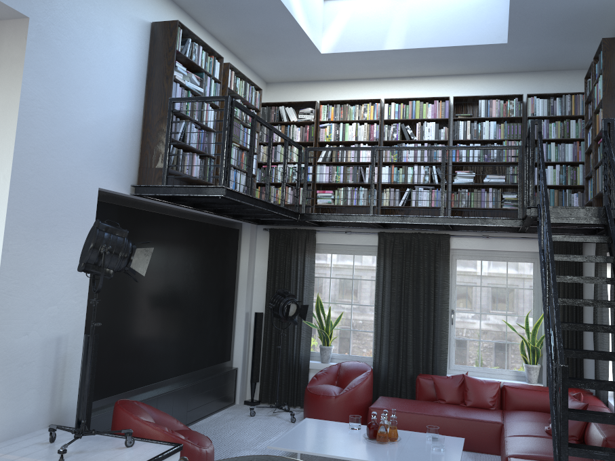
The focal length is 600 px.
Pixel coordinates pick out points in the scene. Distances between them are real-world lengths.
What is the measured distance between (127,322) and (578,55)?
19.4 feet

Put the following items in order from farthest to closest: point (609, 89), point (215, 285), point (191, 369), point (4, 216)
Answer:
point (215, 285), point (191, 369), point (609, 89), point (4, 216)

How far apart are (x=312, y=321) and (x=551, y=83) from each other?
14.6 feet

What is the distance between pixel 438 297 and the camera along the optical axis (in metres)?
7.72

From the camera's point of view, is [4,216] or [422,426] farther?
[422,426]

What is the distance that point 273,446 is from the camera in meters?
5.50

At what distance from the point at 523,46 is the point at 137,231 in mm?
4780

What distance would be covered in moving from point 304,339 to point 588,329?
4.34 meters

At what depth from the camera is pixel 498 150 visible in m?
7.46

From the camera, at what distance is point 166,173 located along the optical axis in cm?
551

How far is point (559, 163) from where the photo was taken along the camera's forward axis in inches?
287

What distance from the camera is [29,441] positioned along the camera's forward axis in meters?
4.33

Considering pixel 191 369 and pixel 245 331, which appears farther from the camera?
pixel 245 331

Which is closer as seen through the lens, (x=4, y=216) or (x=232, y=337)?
(x=4, y=216)

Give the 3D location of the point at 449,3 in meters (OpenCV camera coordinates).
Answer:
(1.69, -2.70, 6.99)

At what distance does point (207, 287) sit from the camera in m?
7.45

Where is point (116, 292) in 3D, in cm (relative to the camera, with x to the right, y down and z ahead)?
(-178, 57, 566)

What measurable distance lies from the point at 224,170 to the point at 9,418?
99.2 inches

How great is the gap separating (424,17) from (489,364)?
437cm

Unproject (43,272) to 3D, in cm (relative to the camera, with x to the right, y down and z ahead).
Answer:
(-199, 31, 457)

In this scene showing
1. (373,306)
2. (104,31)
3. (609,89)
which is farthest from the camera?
(373,306)

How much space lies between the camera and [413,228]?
25.8 ft

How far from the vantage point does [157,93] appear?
18.7ft
